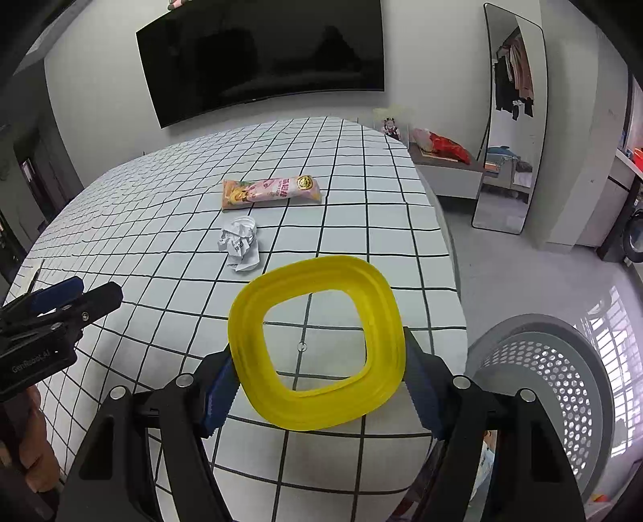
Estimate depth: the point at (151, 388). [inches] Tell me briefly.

Seen from the camera, the point at (151, 388) lies at a depth of 5.9 in.

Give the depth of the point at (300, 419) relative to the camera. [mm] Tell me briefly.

The point at (300, 419) is at a depth of 96 mm.

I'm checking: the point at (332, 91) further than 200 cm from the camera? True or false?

False.

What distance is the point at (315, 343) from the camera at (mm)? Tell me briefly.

The range from the camera to the point at (315, 343) is 171 mm.

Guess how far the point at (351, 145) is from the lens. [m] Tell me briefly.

The range from the camera to the point at (351, 145) is 0.402 m.

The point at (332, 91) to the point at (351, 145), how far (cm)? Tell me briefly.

The distance from the point at (332, 91) to the point at (351, 145) is 95.1 cm.

